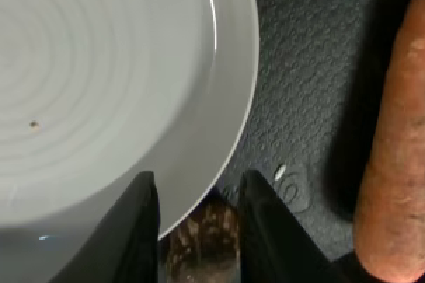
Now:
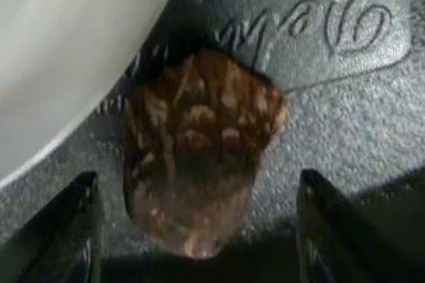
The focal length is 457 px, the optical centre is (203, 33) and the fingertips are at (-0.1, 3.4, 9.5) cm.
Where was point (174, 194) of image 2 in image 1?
[200, 269]
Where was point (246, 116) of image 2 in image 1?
[233, 233]
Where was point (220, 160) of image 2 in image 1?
[221, 253]
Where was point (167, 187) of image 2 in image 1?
[196, 265]
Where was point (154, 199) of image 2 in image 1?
[189, 272]
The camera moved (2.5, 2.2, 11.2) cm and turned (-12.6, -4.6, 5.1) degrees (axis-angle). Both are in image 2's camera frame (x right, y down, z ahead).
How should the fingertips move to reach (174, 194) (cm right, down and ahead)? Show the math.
Same point in image 1: (200, 269)
Lens distortion: small
Without the rotation = (200, 269) rotated by (12.6, 4.6, -5.1) degrees = (251, 152)
Disparity in x = 251 - 174 = 77 px
Pixels from centre = 251 - 203 = 48 px
Depth = (focal length * move right - pixels from centre * move ahead) / disparity = (457 * 2.5 - 48 * 11.2) / 77 = (1142.5 - 537.6) / 77 = 604.9 / 77 = 7.9 cm
Right of the camera = (x - centre x) * depth / focal length = (174 - 203) * 7.9 / 457 = -0.5 cm
Down from the camera = (y - centre y) * depth / focal length = (194 - 33) * 7.9 / 457 = 2.8 cm
From the fingertips = (right, down, depth) - fingertips = (-0.5, 2.8, 7.9) - (-0.1, 3.4, 9.5) = (-0.4, -0.6, -1.6) cm
Would the fingertips close on that exact spot? maybe
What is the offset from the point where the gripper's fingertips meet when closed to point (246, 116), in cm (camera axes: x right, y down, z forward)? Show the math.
Same point in image 1: (233, 233)
Lens distortion: small
Without the rotation = (233, 233) rotated by (12.6, 4.6, -5.1) degrees = (279, 119)
Disparity in x = 279 - 246 = 33 px
Pixels from centre = 279 - 203 = 76 px
Depth = (focal length * move right - pixels from centre * move ahead) / disparity = (457 * 2.5 - 76 * 11.2) / 33 = (1142.5 - 851.2) / 33 = 291.3 / 33 = 8.8 cm
Right of the camera = (x - centre x) * depth / focal length = (246 - 203) * 8.8 / 457 = 0.8 cm
Down from the camera = (y - centre y) * depth / focal length = (116 - 33) * 8.8 / 457 = 1.6 cm
From the fingertips = (right, down, depth) - fingertips = (0.8, 1.6, 8.8) - (-0.1, 3.4, 9.5) = (0.9, -1.8, -0.7) cm
Would the fingertips close on that exact spot? no
